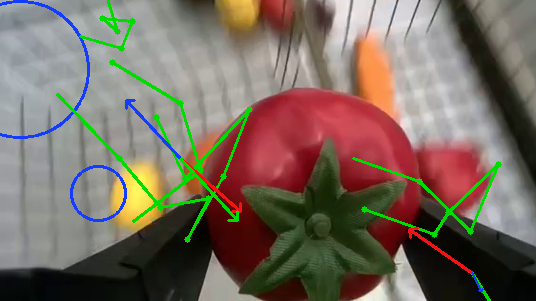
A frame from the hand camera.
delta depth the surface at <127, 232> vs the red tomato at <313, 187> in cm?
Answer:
24.3 cm.
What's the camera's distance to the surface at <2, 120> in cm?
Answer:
37.8 cm.
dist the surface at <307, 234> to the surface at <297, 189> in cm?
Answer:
1.2 cm.
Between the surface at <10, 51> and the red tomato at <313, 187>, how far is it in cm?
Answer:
49.0 cm.
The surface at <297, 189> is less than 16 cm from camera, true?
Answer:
Yes.
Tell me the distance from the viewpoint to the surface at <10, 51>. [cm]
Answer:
40.8 cm.
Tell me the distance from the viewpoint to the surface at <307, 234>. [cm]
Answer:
8.4 cm.
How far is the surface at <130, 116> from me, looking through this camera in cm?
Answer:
36.5 cm.
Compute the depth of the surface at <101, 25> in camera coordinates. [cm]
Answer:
40.8 cm.
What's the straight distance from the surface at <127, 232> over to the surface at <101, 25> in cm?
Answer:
26.9 cm.
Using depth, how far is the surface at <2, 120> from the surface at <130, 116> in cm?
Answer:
15.6 cm.
